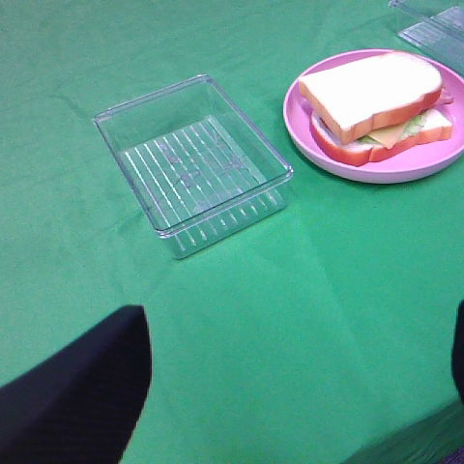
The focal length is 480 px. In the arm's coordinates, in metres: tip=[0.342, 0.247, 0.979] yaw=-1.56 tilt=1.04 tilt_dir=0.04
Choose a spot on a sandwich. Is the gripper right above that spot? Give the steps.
Sandwich: at (378, 107)
Spot straight below the gripper: below the picture
Gap right in the picture: about 0.074 m
Gap up in the picture: about 0.327 m
Picture right, in the arm's axes = (cos(yaw), sin(yaw)) = (cos(-1.56), sin(-1.56)) = (0.011, -1.000)
Picture up, in the arm's axes = (-sin(yaw), cos(yaw)) = (1.000, 0.011)
Move = gap right * picture right + gap up * picture up = 0.074 * (0.011, -1.000) + 0.327 * (1.000, 0.011) = (0.328, -0.070) m
Target = tip + move = (0.342, 0.247) + (0.328, -0.070) = (0.670, 0.177) m
Length of the move = sqrt(0.328^2 + (-0.070)^2) = 0.335 m
Lined up (within 0.02 m)? 0.335 >= 0.02, so no
